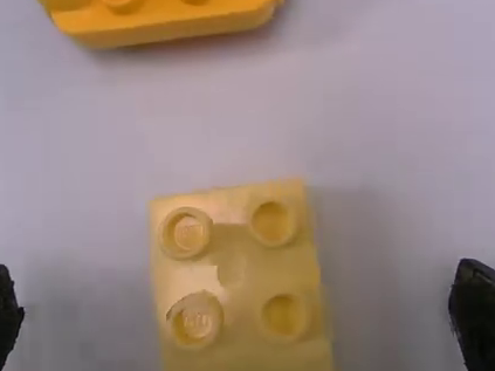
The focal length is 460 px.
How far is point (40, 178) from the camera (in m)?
0.116
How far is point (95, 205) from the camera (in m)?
0.113
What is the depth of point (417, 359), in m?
0.097
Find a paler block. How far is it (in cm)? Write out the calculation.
Position in the image: (235, 270)
Endpoints: (154, 307), (321, 286)
Size in pixels = √((321 - 154)² + (307 - 286)²) = 168 px
Real size ≈ 3.1 cm
Depth = focal length · real size / size in pixels = 460 · 3.1 / 168 = 8.5 cm
